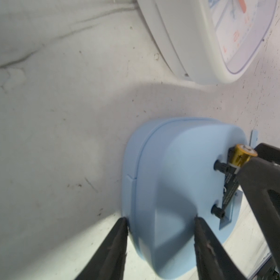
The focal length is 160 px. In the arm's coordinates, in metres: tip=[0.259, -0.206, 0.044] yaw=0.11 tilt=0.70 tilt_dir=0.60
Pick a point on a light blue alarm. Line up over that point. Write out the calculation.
Light blue alarm: at (167, 184)
Spot straight below the gripper: (162, 226)
Offset right in the image ≈ -0.006 m (measured in the arm's xy plane; from this camera angle, the point appears right of the landing spot)
Offset up in the image ≈ 0.032 m
Image right, in the arm's axes = (cos(yaw), sin(yaw)) = (cos(0.11), sin(0.11)) = (0.994, 0.110)
Image up, in the arm's axes = (-sin(yaw), cos(yaw)) = (-0.110, 0.994)
Move = offset right * image right + offset up * image up = -0.006 * (0.994, 0.110) + 0.032 * (-0.110, 0.994) = (-0.009, 0.031) m
Target = tip + move = (0.259, -0.206) + (-0.009, 0.031) = (0.250, -0.175) m
Length of the move = sqrt((-0.009)^2 + 0.031^2) = 0.032 m
Already lined up (within 0.02 m)? 0.032 >= 0.02, so no
